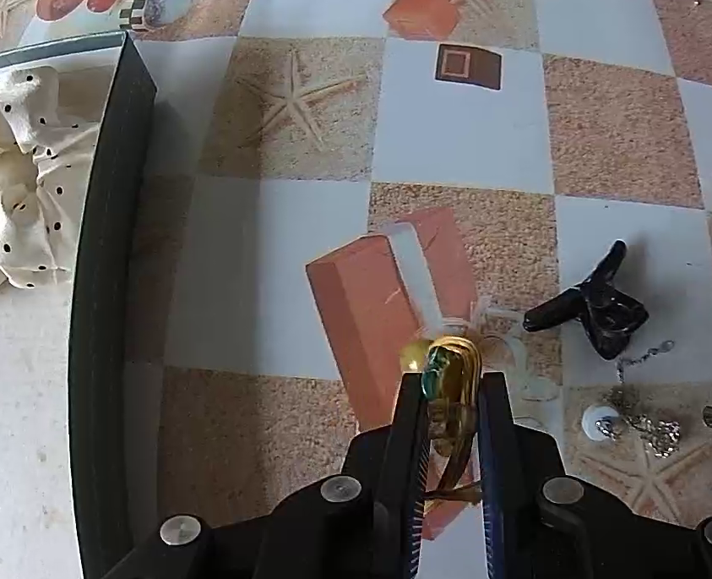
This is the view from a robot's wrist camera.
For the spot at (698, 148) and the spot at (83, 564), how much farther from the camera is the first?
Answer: 2.4 in
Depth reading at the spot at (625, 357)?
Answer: 6.1 in
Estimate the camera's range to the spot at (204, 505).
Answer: 5.9 in
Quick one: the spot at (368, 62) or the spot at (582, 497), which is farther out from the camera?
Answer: the spot at (368, 62)
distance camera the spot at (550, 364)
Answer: 6.1 in
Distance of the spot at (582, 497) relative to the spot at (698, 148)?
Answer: 6.8 in
